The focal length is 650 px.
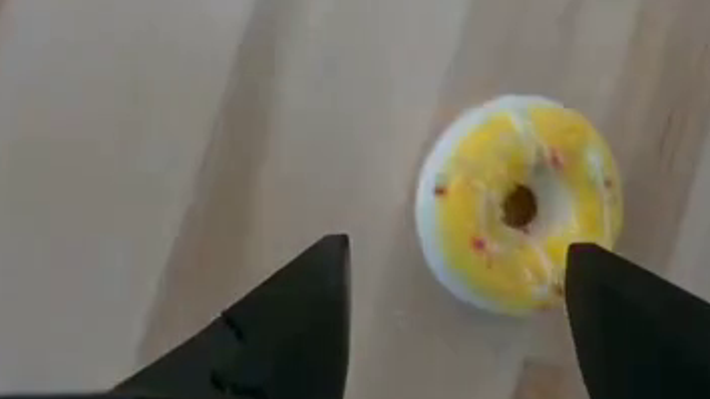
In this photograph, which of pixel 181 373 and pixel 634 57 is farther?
pixel 634 57

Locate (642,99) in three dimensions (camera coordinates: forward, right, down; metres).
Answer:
(0.182, 0.084, -0.029)

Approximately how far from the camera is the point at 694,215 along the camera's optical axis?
194 millimetres

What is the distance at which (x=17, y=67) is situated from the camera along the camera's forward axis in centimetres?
13.7

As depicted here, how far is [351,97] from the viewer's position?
15.8 cm

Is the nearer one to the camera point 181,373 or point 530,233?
point 181,373

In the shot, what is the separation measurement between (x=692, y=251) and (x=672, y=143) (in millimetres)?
36

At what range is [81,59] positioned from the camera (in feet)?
0.459

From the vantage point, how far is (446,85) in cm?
16.4

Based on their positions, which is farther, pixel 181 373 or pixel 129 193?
pixel 129 193

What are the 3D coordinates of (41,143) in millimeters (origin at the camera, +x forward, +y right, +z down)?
(141, -65, -12)

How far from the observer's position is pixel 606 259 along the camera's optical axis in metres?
0.095

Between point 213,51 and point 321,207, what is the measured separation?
0.044 metres

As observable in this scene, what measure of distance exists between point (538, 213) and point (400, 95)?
0.045 meters

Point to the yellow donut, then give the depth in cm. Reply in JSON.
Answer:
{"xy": [522, 205], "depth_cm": 15.6}

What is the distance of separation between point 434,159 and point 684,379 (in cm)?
9.1

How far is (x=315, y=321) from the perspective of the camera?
78 millimetres

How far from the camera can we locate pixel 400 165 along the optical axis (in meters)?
0.164
